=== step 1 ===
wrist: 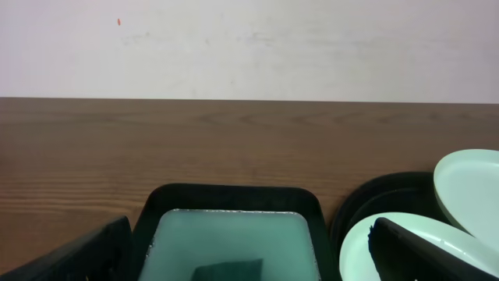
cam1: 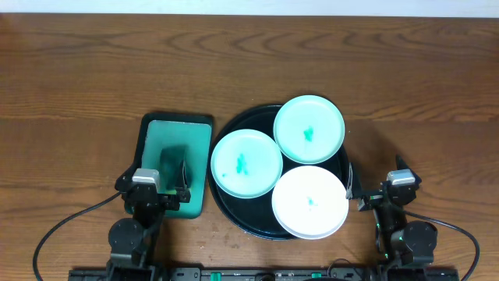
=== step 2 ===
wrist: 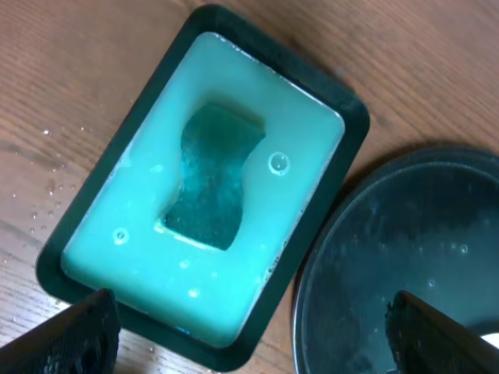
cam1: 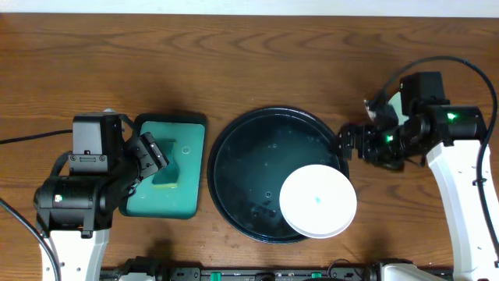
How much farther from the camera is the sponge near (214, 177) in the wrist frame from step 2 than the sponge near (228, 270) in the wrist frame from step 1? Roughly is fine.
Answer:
8 cm
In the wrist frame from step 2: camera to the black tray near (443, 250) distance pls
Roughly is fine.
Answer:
Around 38 cm
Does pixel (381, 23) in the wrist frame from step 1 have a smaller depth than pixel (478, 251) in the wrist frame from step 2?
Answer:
No
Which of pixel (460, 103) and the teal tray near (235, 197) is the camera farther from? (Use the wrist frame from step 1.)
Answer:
Pixel (460, 103)
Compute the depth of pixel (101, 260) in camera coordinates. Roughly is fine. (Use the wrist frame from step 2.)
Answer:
Around 30 cm
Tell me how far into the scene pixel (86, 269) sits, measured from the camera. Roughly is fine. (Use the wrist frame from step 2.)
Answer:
Around 30 cm
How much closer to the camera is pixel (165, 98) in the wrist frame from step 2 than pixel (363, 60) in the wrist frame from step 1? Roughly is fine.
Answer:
29 cm
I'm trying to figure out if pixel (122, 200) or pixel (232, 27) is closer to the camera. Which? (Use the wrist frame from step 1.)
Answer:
Pixel (122, 200)
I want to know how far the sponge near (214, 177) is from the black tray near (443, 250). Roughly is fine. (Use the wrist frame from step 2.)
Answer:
Around 26 cm
